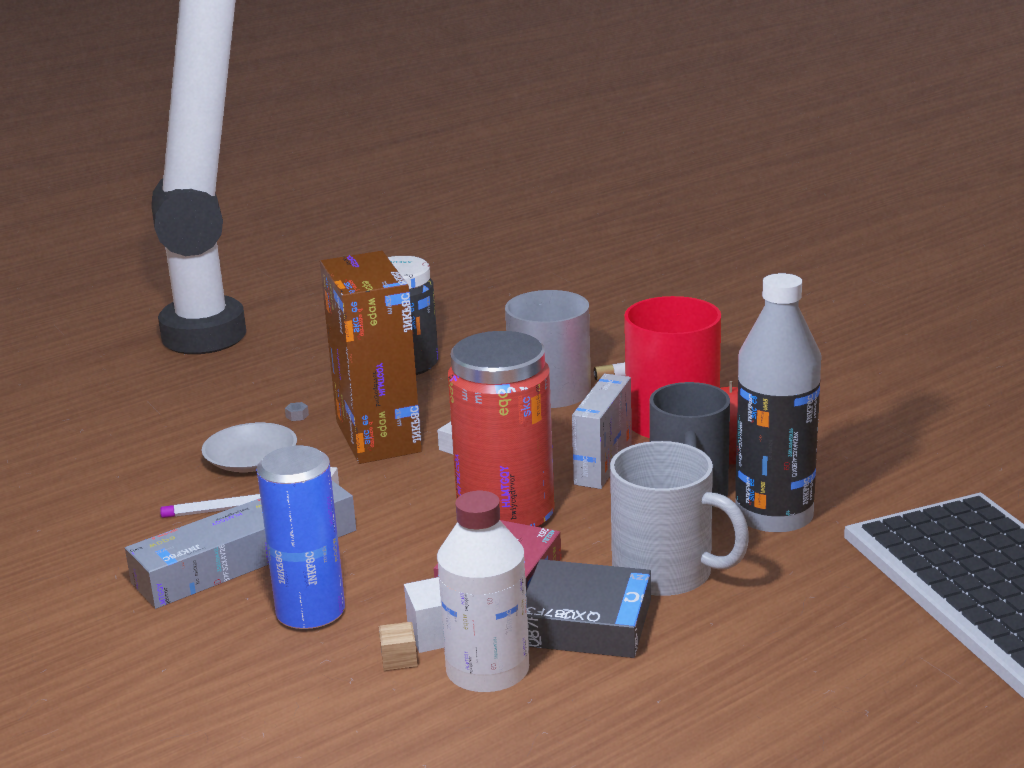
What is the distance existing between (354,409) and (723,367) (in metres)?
0.396

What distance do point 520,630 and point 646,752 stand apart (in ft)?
0.408

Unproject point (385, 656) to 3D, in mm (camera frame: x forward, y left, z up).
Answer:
(1093, 91, -196)

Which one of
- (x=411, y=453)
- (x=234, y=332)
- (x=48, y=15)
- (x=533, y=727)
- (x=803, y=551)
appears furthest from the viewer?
(x=48, y=15)

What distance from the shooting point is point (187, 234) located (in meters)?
1.564

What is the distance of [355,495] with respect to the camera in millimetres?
1331

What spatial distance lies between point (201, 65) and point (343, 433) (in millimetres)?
399

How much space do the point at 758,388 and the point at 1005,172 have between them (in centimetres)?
100.6

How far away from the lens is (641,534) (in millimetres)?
1152

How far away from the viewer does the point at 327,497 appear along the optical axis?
1.113m

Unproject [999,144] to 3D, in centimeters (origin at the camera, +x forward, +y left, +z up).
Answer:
(215.2, -68.9, 33.8)

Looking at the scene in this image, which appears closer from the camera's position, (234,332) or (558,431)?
(558,431)

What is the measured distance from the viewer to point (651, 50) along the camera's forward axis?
2736mm

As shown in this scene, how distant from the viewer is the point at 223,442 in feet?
4.632

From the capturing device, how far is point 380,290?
51.95 inches

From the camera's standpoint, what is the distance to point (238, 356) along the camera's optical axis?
1.609 metres

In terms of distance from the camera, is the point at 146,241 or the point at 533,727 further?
the point at 146,241
